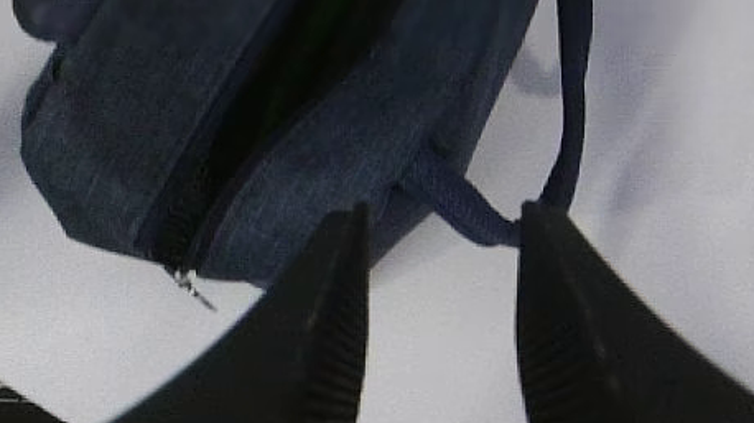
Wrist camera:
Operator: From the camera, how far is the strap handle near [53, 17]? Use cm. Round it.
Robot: 27 centimeters
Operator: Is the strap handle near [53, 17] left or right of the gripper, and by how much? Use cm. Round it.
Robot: 12 centimeters to the left
